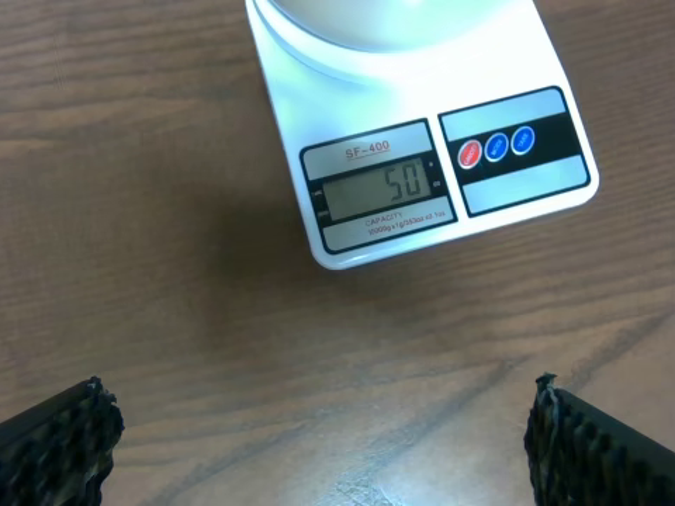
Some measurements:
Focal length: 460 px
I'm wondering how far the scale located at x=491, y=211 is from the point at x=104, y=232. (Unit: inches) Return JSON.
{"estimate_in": 8}
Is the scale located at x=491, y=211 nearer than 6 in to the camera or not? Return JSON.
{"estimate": false}
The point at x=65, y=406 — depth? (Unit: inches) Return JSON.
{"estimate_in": 3}
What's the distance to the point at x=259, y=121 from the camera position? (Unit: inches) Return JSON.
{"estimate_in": 10}
